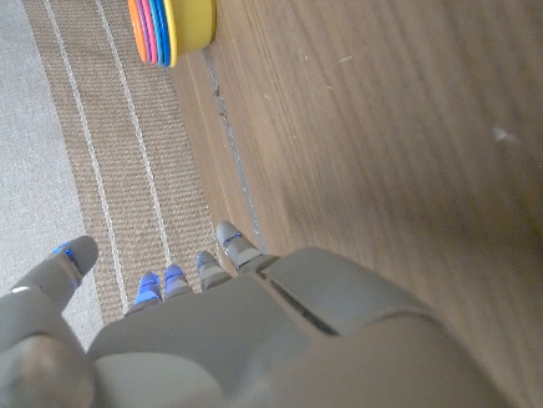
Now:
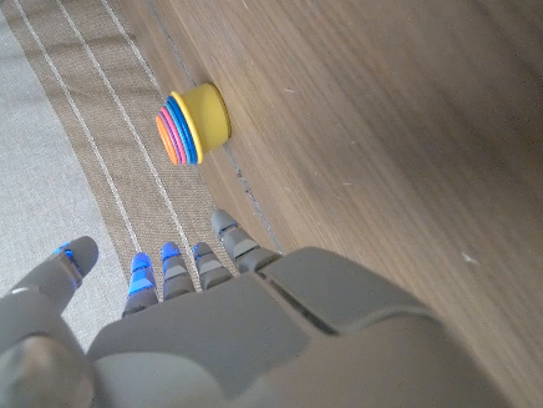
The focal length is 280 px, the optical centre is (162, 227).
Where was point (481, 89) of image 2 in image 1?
out of view
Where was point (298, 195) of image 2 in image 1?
[278, 102]
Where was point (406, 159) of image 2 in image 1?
out of view
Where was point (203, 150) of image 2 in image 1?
[179, 51]
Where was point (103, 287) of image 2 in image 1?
[55, 214]
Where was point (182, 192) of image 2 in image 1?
[156, 126]
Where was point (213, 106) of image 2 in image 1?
out of view
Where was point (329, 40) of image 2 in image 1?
out of view
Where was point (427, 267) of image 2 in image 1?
[427, 166]
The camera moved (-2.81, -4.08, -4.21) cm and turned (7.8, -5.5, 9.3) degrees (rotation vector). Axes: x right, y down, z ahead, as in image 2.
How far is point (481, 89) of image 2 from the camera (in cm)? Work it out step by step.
Same point in image 1: out of view, so can't triangulate
Depth by eye ≈ 8.7 cm
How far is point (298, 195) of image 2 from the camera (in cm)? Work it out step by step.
Same point in image 1: (278, 102)
Lens distortion: small, but non-square pixels can throw off triangulation
Depth by eye ≈ 23.5 cm
